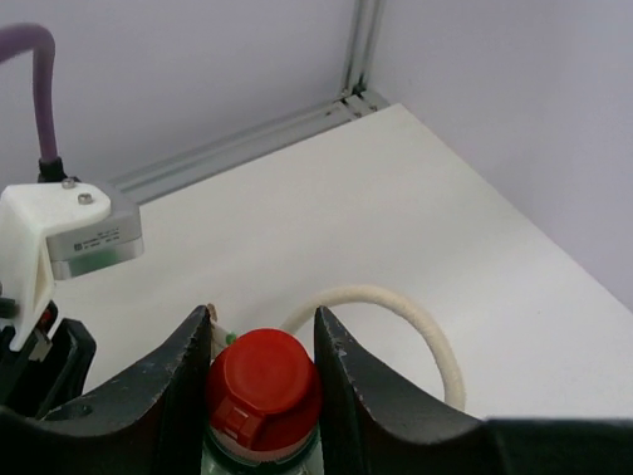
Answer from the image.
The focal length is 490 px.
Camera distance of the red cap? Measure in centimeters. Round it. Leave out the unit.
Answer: 11
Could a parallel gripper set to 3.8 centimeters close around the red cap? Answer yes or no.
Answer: Yes
